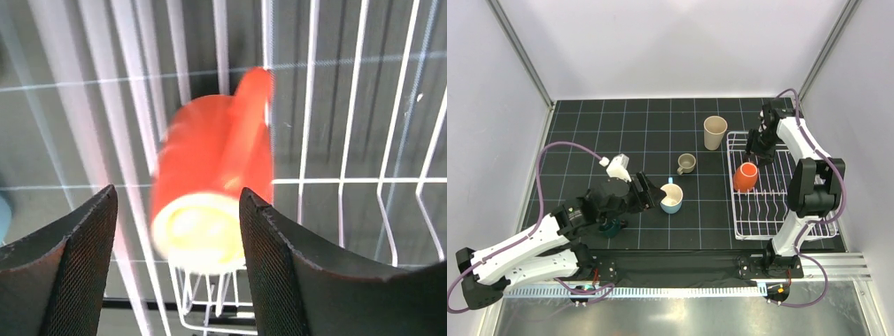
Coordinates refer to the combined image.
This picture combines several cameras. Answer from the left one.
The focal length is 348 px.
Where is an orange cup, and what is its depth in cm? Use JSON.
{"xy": [213, 196], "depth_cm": 17.8}
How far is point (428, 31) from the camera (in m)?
0.239
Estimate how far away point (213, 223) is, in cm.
18.7
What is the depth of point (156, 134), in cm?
31.2
